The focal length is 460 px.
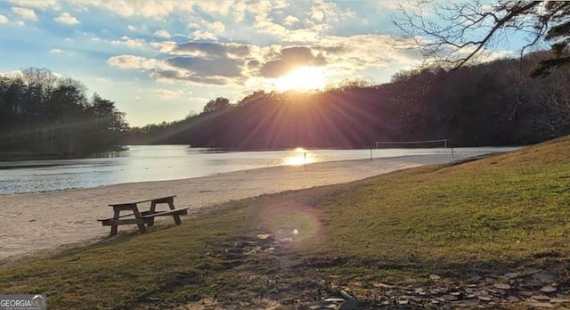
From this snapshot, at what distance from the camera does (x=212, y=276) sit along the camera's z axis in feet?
18.7

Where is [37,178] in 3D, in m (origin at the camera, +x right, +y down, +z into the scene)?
(-18.82, 1.80, 35.41)

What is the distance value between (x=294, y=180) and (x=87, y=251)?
1820cm

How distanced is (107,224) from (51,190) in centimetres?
1853

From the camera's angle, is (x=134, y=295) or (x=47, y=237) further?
(x=47, y=237)

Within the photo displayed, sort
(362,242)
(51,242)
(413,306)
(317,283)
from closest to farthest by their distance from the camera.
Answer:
1. (413,306)
2. (317,283)
3. (362,242)
4. (51,242)

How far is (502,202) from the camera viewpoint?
9.12 metres

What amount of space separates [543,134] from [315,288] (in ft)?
268

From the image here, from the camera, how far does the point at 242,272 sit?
588 centimetres

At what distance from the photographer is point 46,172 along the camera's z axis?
42562mm

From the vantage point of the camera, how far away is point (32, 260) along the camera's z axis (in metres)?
8.34

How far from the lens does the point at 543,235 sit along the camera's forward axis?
6.35 m

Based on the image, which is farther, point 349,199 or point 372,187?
point 372,187

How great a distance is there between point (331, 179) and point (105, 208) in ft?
39.4

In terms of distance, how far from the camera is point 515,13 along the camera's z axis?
7.69 meters

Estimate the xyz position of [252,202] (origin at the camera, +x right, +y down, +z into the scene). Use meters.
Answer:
(-1.04, 1.52, 14.84)

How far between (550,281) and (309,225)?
5087mm

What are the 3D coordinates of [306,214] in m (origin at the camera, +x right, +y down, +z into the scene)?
(0.51, 1.38, 10.86)

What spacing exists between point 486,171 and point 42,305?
1414 centimetres

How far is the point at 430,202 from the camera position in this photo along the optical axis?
10102mm

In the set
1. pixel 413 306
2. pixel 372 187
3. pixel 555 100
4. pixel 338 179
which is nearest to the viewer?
pixel 413 306

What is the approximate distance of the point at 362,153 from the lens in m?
61.0

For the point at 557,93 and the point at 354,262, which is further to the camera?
the point at 557,93
